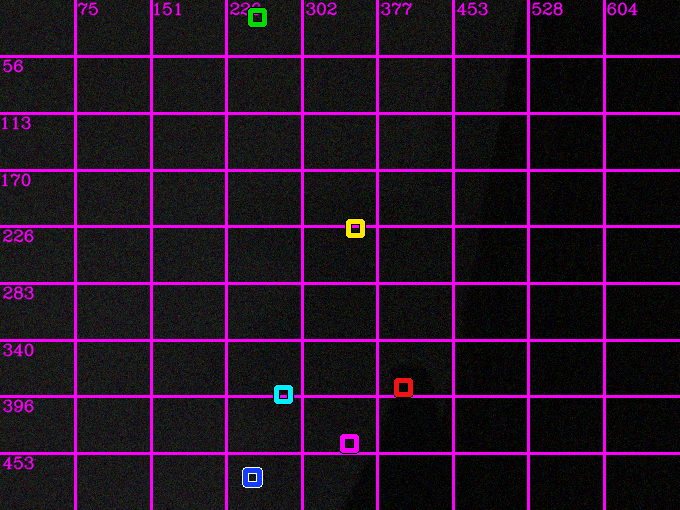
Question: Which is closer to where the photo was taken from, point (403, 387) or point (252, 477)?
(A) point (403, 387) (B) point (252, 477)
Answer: A

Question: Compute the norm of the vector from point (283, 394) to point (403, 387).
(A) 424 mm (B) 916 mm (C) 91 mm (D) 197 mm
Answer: D

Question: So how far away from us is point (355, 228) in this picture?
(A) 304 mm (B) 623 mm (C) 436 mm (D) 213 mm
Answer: A

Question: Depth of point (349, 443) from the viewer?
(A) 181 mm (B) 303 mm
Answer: B

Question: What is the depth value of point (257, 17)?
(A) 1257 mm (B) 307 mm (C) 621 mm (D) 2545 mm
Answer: B

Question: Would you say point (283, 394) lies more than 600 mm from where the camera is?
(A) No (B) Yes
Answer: A

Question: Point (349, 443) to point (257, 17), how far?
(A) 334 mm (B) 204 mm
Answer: B

